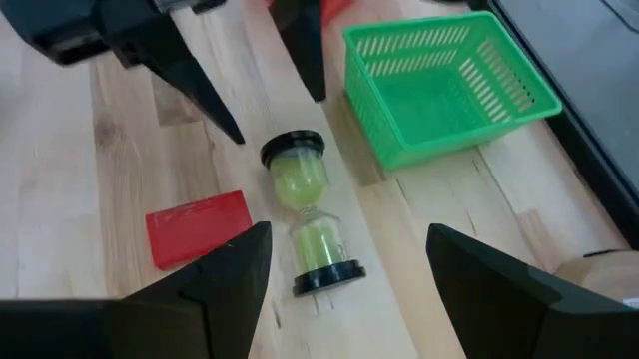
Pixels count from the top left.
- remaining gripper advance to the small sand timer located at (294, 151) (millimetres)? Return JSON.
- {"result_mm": 113}
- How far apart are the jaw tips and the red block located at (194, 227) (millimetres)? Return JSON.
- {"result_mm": 133}
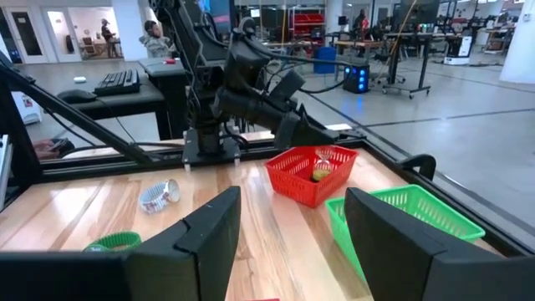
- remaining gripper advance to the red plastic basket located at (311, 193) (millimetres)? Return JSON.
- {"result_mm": 295}
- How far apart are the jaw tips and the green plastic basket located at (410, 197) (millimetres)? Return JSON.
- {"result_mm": 356}
